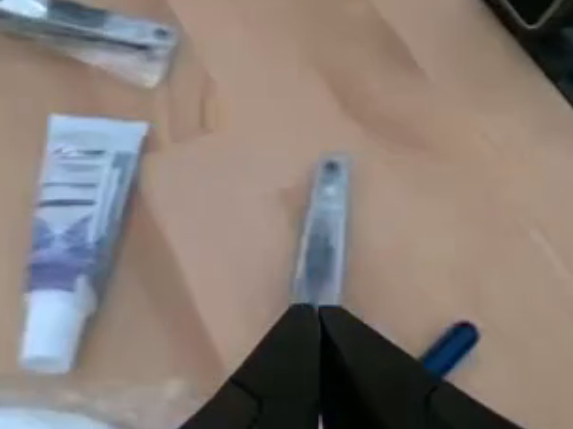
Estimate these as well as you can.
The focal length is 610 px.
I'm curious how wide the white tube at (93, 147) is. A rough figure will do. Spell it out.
one inch

